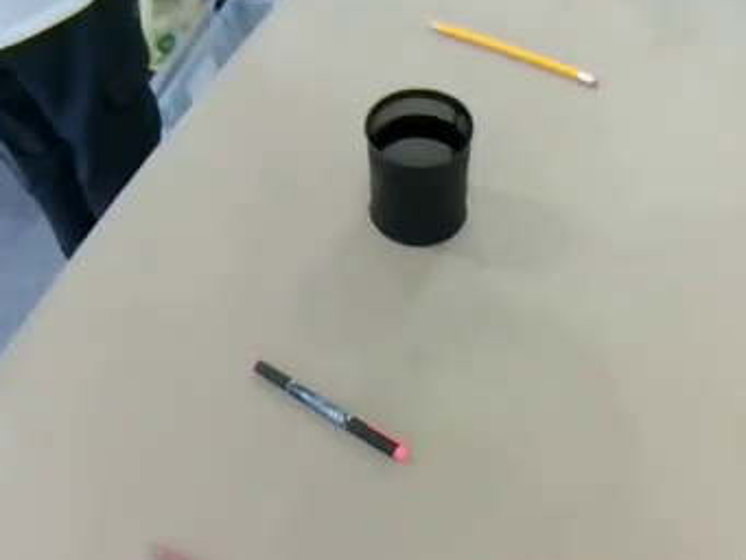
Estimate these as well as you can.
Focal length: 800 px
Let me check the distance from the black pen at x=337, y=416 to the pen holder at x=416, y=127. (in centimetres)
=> 24.1 centimetres
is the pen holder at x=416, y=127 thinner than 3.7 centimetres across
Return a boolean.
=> false
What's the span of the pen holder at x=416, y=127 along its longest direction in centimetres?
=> 12.6 centimetres
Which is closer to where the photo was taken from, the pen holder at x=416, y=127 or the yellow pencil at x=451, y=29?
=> the pen holder
